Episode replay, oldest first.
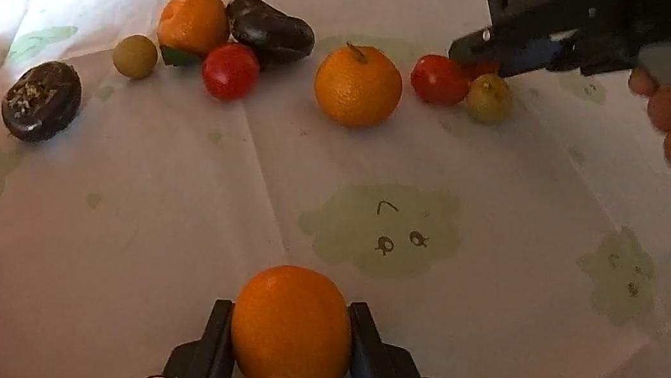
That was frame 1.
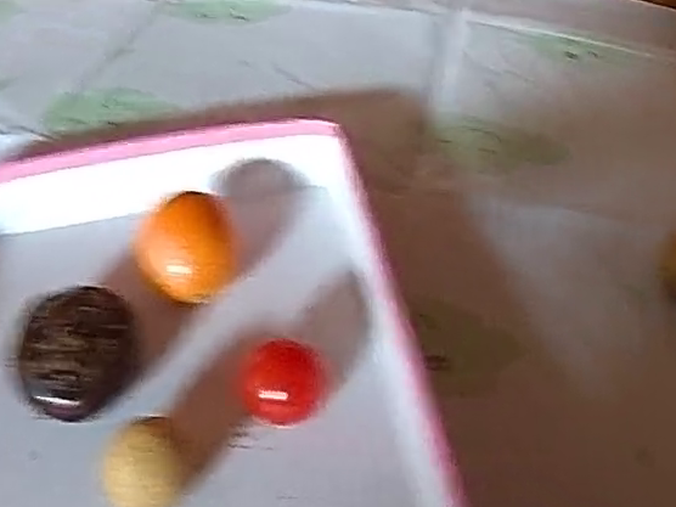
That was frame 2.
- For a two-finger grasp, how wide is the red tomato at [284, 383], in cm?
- I'd put it at 2.6 centimetres.
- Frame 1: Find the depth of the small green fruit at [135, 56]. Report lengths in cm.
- Looks like 18.4 centimetres.
